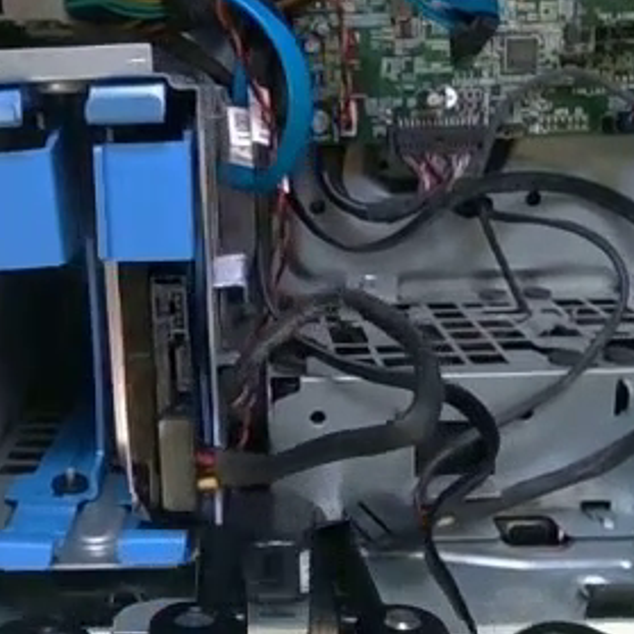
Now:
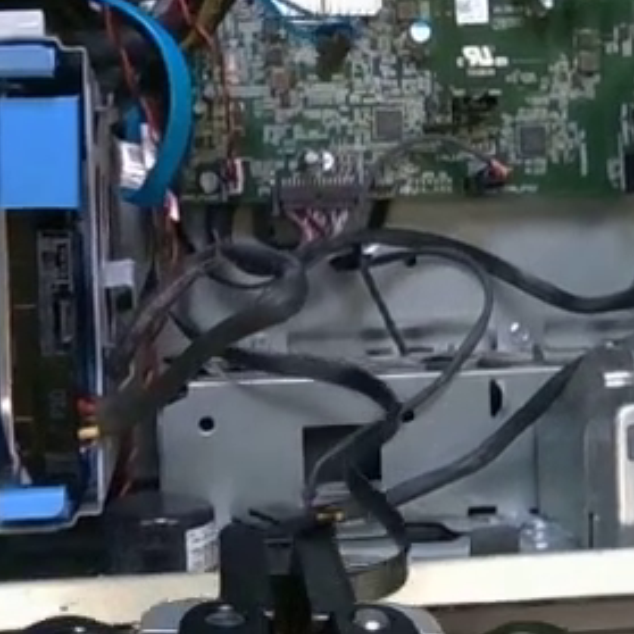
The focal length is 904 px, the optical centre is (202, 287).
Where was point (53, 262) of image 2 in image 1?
[167, 308]
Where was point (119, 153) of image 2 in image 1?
[225, 123]
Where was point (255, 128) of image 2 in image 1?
[372, 61]
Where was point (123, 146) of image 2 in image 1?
[230, 112]
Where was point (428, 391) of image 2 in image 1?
[550, 391]
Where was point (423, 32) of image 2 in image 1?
out of view
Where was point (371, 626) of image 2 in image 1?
on the gripper
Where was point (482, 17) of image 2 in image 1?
out of view
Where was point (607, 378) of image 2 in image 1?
out of view
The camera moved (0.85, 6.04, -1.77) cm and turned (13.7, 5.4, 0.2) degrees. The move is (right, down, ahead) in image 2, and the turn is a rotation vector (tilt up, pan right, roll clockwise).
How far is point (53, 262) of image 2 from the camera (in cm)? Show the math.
Same point in image 1: (167, 308)
Lens distortion: small
Corrected for the turn = (167, 308) rotated by (-13.7, -5.4, -0.2) degrees = (78, 531)
Disparity in y = 531 − 262 = 269 px
Pixels from centre = 531 − 287 = 244 px
Depth = (focal length × move down − pixels from centre × move ahead) ÷ disparity = (904 × 6.04 − 244 × (-1.77)) ÷ 269 = (5460.16 − (-431.88)) ÷ 269 = 5892.04 ÷ 269 = 21.9 cm
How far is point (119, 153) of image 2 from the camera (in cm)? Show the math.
Same point in image 1: (225, 123)
Lens distortion: small
Corrected for the turn = (225, 123) rotated by (-13.7, -5.4, -0.2) degrees = (139, 341)
Disparity in y = 341 − 153 = 188 px
Pixels from centre = 341 − 287 = 54 px
Depth = (focal length × move down − pixels from centre × move ahead) ÷ disparity = (904 × 6.04 − 54 × (-1.77)) ÷ 188 = (5460.16 − (-95.58)) ÷ 188 = 5555.74 ÷ 188 = 29.6 cm
